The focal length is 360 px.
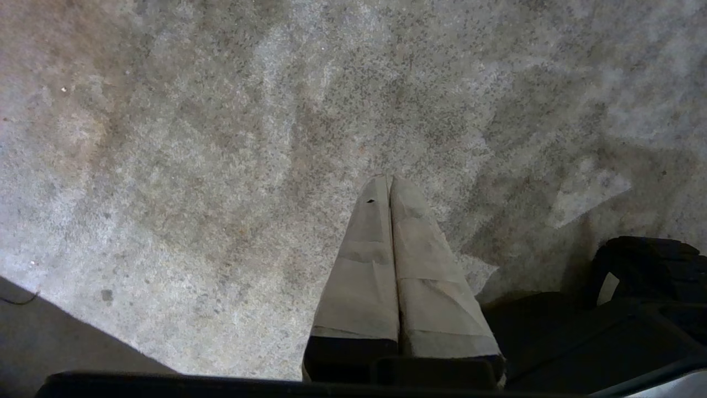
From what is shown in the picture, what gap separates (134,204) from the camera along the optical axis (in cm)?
48.0

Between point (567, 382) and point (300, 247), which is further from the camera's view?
point (300, 247)

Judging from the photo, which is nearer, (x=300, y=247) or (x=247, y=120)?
(x=247, y=120)

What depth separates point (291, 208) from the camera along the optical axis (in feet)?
1.545

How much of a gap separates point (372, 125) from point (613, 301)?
0.973 ft

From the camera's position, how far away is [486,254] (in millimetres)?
481

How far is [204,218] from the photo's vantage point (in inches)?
18.97

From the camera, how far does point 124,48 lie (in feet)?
1.346

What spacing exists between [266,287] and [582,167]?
1.464 ft

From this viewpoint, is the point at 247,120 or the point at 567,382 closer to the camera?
the point at 567,382

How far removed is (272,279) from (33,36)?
406mm

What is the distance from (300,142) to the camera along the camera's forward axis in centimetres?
43.9

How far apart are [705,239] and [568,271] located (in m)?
0.170

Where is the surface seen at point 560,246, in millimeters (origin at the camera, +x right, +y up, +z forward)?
(276, -55, 473)

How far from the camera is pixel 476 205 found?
0.458 m

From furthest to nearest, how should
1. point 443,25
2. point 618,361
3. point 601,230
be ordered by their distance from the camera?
point 601,230, point 443,25, point 618,361

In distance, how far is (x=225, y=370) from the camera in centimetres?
57.7

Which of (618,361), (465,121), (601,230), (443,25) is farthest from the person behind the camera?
(601,230)

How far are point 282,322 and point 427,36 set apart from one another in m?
0.434

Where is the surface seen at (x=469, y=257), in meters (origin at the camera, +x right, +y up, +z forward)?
(0.157, -0.072, 0.485)

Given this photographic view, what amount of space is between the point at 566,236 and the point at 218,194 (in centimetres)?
46.1

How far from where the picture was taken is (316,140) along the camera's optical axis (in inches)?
17.22

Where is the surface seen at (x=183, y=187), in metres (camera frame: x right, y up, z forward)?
(-0.223, 0.023, 0.468)
